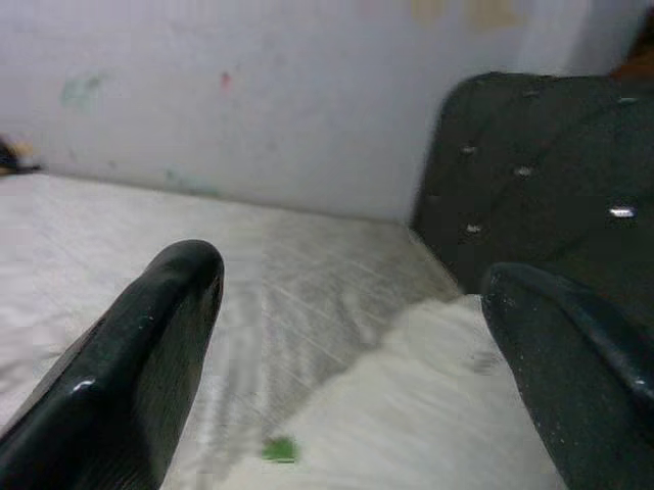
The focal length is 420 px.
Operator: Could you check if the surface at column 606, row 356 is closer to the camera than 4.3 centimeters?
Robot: No
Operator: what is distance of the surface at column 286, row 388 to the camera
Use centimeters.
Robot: 67.0 centimeters
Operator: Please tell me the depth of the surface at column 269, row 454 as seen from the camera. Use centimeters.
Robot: 42.2 centimeters
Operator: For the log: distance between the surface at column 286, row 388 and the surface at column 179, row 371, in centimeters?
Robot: 63.2 centimeters
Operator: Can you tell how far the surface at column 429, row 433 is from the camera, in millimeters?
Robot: 425 millimeters
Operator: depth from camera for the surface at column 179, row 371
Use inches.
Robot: 3.0 inches
